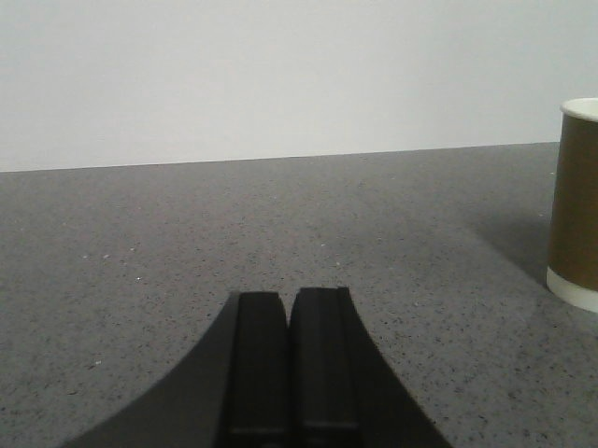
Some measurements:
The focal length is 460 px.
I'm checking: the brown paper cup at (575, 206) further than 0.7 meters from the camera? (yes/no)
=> no
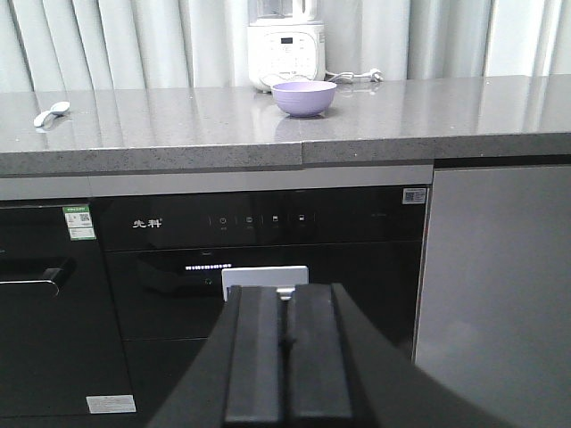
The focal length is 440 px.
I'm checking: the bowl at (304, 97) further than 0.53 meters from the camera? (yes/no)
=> yes
